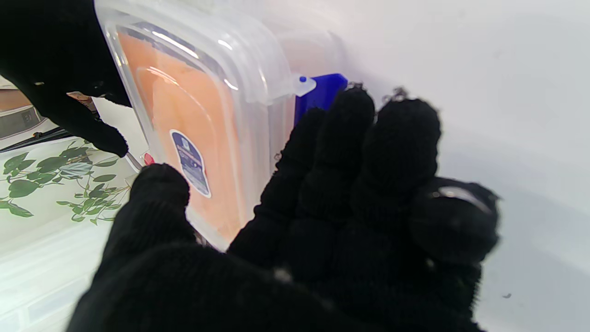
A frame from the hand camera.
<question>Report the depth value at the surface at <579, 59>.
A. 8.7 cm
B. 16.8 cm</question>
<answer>A.</answer>
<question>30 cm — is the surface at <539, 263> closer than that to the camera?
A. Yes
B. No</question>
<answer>A.</answer>
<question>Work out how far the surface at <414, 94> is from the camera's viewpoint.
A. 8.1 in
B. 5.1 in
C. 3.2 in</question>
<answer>B.</answer>
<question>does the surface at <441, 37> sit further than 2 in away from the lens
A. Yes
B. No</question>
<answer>A.</answer>
